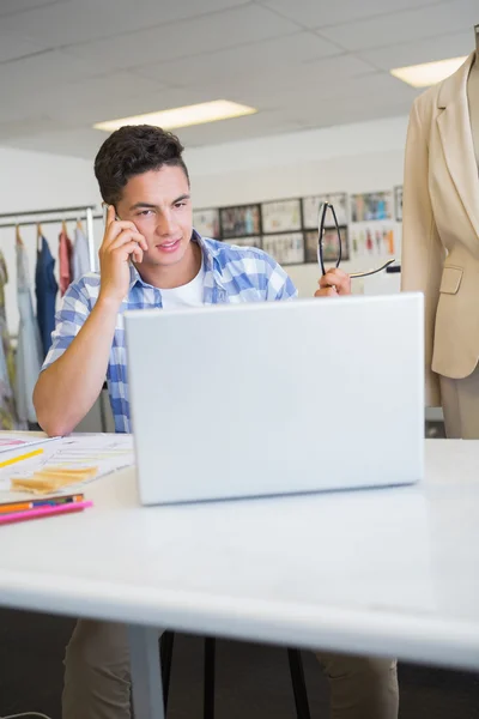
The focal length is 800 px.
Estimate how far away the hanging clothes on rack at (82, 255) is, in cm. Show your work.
Edge pixels: (79, 222), (82, 277)
True size ~ 29.7 cm
Size in the image = sqrt((82 - 79)**2 + (277 - 222)**2) = 55 px
Distance from the camera = focal length * true size / size in the image = 800 * 29.7 / 55 = 432.0 cm
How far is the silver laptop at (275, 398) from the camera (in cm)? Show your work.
Edge pixels: (131, 409), (423, 389)
True size ~ 30.3 cm
Size in the image = sqrt((423 - 131)**2 + (409 - 389)**2) = 293 px
Distance from the camera = focal length * true size / size in the image = 800 * 30.3 / 293 = 82.7 cm
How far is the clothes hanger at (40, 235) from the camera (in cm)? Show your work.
Edge pixels: (39, 223), (39, 252)
True size ~ 15.8 cm
Size in the image = 252 - 223 = 29 px
Distance from the camera = focal length * true size / size in the image = 800 * 15.8 / 29 = 435.9 cm
